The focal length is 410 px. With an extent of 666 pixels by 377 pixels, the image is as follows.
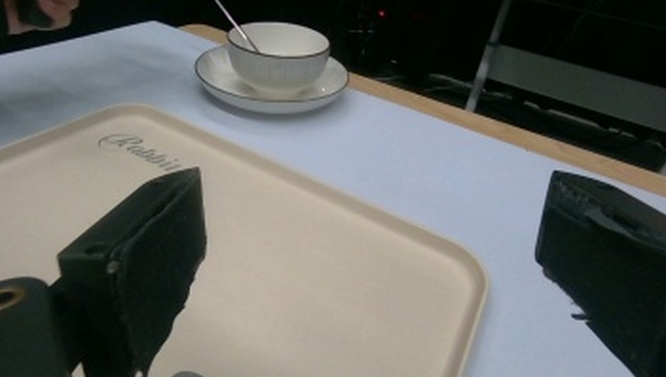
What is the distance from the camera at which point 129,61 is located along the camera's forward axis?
1.697 feet

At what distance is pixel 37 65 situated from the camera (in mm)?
477

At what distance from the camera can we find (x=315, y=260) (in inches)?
11.43

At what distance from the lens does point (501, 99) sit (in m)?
2.041

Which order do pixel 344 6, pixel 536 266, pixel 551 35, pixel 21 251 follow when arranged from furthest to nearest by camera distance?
pixel 551 35, pixel 344 6, pixel 536 266, pixel 21 251

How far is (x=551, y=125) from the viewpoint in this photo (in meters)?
1.947

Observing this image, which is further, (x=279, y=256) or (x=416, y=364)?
(x=279, y=256)

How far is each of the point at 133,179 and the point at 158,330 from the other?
29.3 cm

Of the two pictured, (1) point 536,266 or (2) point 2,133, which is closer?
(1) point 536,266

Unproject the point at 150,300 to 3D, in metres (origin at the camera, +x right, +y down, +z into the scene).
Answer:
(-0.032, 0.020, 0.073)

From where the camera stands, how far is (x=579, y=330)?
273 millimetres

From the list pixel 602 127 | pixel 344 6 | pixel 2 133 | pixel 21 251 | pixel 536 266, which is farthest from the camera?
pixel 602 127

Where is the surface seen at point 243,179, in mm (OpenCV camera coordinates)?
(-77, -9, 353)

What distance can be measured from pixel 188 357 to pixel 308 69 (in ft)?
0.987

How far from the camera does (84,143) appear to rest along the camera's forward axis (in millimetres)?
365

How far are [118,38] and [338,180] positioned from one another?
0.425m

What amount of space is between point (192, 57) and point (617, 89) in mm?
1609

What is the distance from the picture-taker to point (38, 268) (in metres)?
0.256

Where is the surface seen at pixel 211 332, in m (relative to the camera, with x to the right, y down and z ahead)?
(-0.070, 0.082, 0.238)

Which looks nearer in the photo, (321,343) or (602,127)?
(321,343)

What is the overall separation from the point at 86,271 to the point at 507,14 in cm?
178.9

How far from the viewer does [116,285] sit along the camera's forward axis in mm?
63

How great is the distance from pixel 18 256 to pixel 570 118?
2.267 m
